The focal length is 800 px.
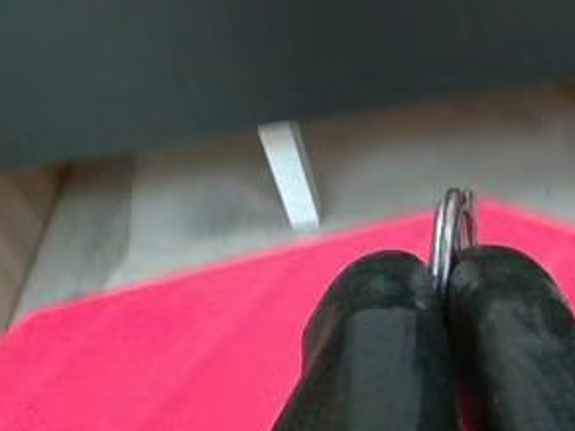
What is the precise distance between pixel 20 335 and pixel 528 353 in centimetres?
30.9

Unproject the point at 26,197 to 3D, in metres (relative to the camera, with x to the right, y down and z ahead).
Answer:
(-0.327, -0.020, 1.088)

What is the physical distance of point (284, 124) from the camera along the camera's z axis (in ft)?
2.680

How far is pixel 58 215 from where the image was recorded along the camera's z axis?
3.829 feet

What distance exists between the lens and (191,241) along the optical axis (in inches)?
41.44

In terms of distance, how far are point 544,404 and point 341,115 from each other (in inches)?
29.47

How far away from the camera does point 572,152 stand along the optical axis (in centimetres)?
98.8

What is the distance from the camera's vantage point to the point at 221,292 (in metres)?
0.326

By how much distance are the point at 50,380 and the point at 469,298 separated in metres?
0.273

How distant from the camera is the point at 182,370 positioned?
305mm

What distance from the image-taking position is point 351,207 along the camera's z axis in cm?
101.9

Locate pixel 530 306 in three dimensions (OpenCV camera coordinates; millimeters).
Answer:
(22, 8, 71)

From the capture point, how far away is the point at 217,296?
0.325m
